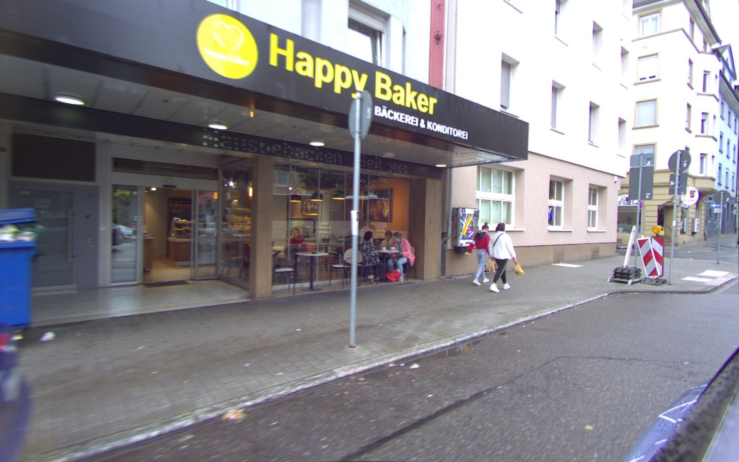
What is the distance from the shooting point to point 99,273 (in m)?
7.96

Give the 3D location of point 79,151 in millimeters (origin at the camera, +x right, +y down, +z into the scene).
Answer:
(-5749, -1463, 7695)

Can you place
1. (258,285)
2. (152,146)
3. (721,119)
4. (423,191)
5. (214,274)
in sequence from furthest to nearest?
(721,119) → (423,191) → (214,274) → (152,146) → (258,285)

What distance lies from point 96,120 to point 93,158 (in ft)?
9.90

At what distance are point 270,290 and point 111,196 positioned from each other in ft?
13.5

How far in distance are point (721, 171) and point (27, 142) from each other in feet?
162

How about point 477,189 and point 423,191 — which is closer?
point 423,191

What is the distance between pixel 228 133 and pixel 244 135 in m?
0.30

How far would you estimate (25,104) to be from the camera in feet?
16.1

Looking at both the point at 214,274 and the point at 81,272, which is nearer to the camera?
the point at 81,272

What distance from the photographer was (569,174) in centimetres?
1509

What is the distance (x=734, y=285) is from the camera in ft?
33.0

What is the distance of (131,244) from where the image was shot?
8.56m

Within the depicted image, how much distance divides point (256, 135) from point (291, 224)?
27.6 feet

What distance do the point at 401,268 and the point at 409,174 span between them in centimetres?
253

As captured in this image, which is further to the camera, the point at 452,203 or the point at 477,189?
the point at 477,189

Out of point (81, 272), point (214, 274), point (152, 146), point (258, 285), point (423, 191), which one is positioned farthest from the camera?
point (423, 191)

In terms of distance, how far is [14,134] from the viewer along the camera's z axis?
7079mm

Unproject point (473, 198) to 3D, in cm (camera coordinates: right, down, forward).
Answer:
(317, -77, 1113)

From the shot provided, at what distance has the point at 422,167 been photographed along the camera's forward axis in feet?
32.3

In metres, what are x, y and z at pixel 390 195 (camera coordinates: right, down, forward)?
(0.79, -0.92, 11.69)

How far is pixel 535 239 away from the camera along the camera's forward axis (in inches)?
530

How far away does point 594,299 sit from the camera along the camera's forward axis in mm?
8277
